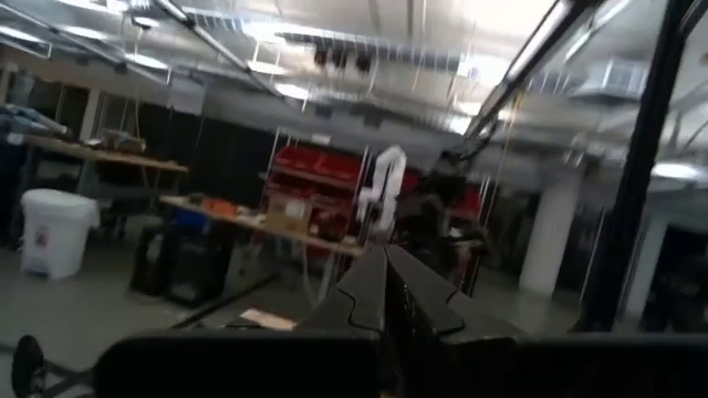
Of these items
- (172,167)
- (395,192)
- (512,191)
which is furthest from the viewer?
(512,191)

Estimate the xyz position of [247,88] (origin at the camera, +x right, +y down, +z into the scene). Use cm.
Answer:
(-150.8, -156.6, 493.4)

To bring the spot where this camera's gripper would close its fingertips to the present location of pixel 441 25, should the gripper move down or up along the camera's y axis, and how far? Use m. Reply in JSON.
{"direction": "up", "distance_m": 1.820}

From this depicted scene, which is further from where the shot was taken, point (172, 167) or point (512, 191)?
point (512, 191)

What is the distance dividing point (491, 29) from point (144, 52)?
14.785 feet

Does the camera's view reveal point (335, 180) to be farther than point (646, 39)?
Yes

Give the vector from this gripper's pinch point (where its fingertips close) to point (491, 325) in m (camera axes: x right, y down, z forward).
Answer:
(0.013, 0.002, -0.049)

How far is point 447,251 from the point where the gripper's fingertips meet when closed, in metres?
0.448

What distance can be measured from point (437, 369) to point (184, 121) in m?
5.476

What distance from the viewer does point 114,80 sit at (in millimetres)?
4902

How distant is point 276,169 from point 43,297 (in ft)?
9.051

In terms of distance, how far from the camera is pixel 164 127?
4867mm

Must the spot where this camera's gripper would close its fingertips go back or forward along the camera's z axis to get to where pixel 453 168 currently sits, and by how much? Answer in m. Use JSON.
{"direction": "forward", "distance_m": 0.483}

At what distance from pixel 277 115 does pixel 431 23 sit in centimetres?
235.5

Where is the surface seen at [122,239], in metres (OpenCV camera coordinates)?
(-2.789, 0.443, 4.230)

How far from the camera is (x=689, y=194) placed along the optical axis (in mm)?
4477

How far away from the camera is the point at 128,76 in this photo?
4905 millimetres

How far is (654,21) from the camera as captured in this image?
118.76 inches

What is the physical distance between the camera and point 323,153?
15.639ft

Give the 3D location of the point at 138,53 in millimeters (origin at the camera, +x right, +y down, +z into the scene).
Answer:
(-3007, -2056, 4900)

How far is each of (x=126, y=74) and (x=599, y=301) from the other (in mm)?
5910

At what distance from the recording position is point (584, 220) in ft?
15.341

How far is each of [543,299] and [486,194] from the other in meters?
1.599

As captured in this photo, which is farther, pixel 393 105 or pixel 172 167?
pixel 393 105

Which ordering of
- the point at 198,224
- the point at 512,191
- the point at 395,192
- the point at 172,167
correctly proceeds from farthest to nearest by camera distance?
the point at 512,191
the point at 172,167
the point at 198,224
the point at 395,192

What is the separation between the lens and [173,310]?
2.817 m

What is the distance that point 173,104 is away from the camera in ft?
16.250
